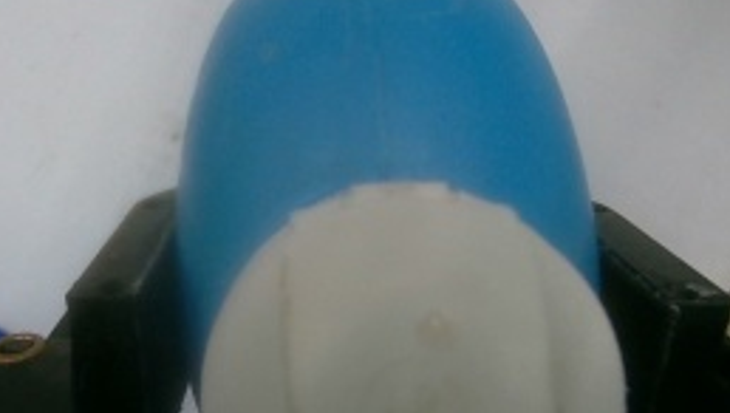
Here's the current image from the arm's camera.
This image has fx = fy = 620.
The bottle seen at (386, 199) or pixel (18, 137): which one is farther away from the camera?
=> pixel (18, 137)
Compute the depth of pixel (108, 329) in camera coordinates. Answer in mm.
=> around 70 millimeters
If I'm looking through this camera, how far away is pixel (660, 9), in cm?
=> around 31.2 centimeters
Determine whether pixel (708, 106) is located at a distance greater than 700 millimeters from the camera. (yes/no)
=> no
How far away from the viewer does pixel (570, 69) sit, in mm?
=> around 316 millimeters
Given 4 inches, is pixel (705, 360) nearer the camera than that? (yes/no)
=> yes
